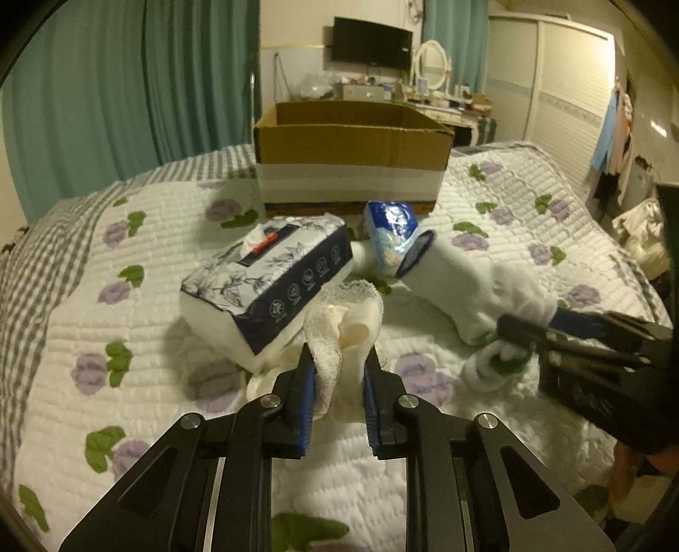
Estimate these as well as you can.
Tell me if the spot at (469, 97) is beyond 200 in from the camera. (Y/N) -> N
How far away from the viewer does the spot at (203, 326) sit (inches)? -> ~5.6 in
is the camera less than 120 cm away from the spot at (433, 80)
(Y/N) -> N
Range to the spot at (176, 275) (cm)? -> ~22.3 cm
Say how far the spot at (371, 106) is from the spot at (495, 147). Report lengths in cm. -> ~30.1 cm
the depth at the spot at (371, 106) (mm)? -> ~340 mm
